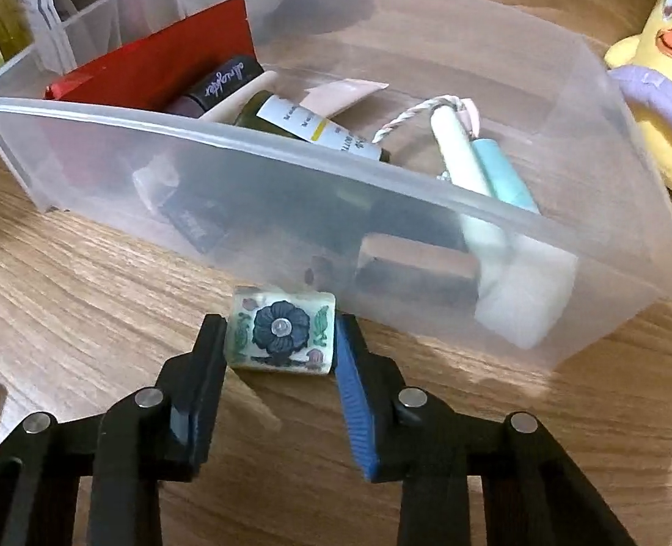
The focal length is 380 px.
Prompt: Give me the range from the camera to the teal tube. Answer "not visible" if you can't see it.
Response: around 16.2cm

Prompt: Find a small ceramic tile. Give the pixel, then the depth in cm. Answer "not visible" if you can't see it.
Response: [281, 330], 12.2cm

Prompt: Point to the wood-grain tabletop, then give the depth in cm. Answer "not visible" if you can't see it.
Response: [39, 269], 13.7cm

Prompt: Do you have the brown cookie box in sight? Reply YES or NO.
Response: NO

